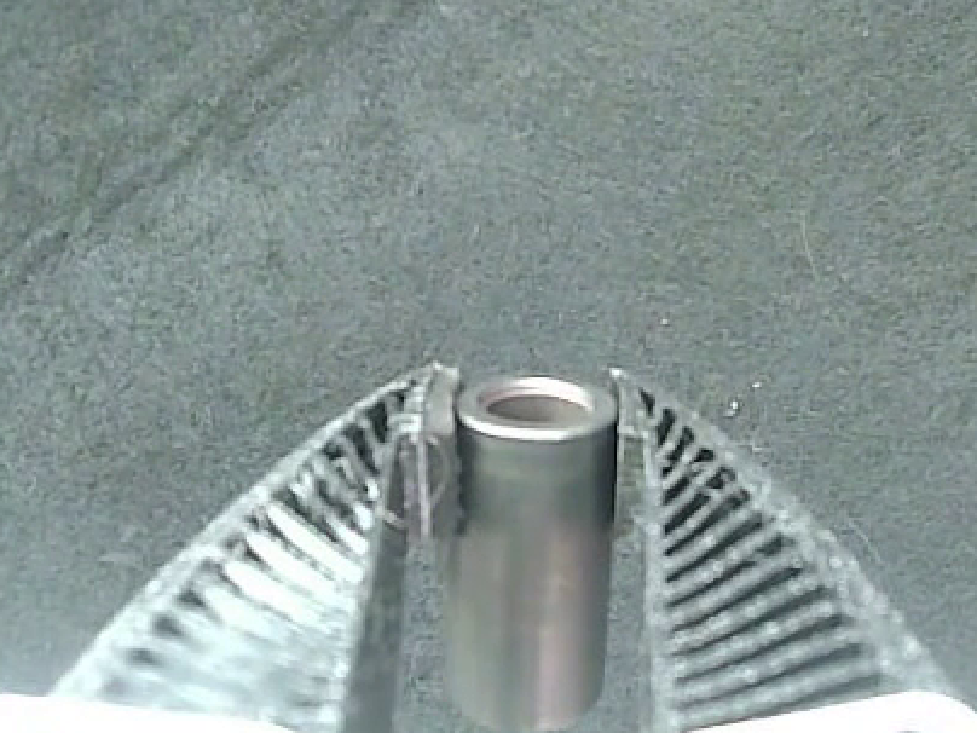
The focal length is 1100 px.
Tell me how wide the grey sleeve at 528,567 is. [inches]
The grey sleeve at 528,567: about 0.8in.
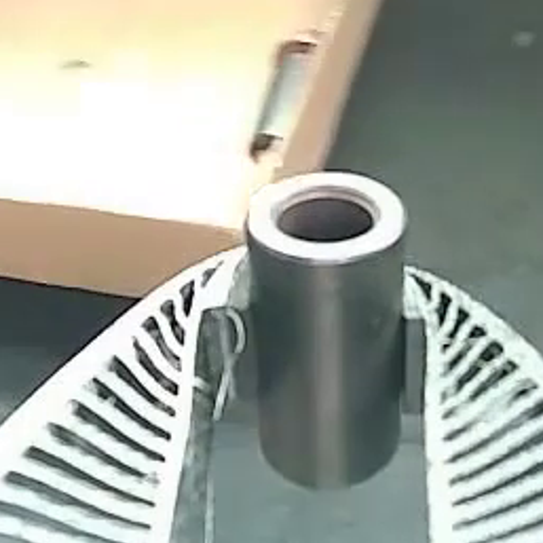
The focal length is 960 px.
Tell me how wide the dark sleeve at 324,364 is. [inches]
The dark sleeve at 324,364: about 0.7in.
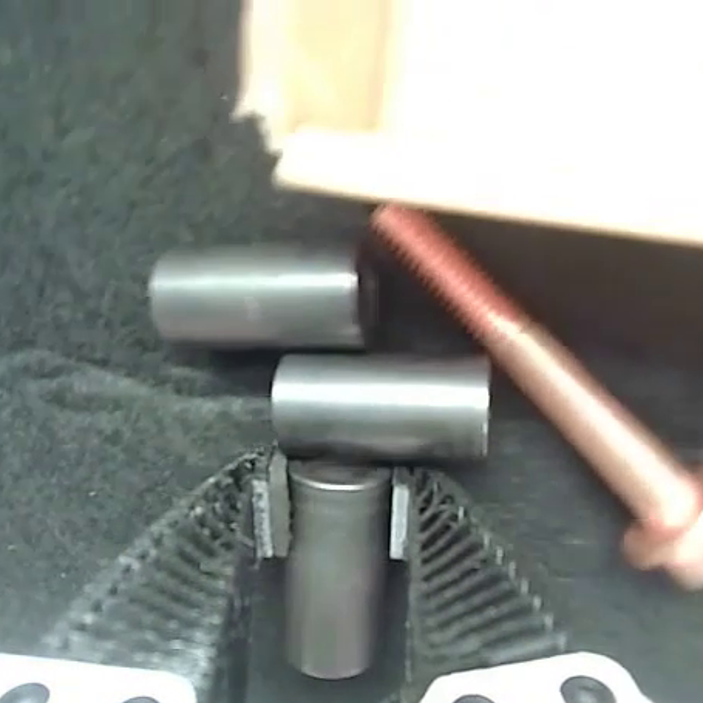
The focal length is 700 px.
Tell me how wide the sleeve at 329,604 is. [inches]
The sleeve at 329,604: about 0.7in.
